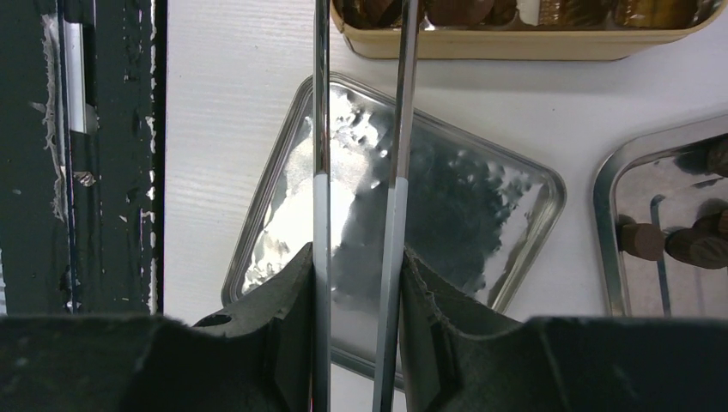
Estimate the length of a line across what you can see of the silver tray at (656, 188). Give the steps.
True span: about 7.3 cm
Edges: (595, 216), (701, 216)
Span in the image = 701 - 595 = 106 px
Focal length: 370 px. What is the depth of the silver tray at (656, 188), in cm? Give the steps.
Depth = focal length * true span / span in the image = 370 * 7.3 / 106 = 25.5 cm
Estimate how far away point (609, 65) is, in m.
0.23
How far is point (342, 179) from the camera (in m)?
0.25
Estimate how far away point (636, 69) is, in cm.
22.9
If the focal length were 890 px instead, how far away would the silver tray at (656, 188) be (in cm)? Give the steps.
Depth = focal length * true span / span in the image = 890 * 7.3 / 106 = 61.3 cm
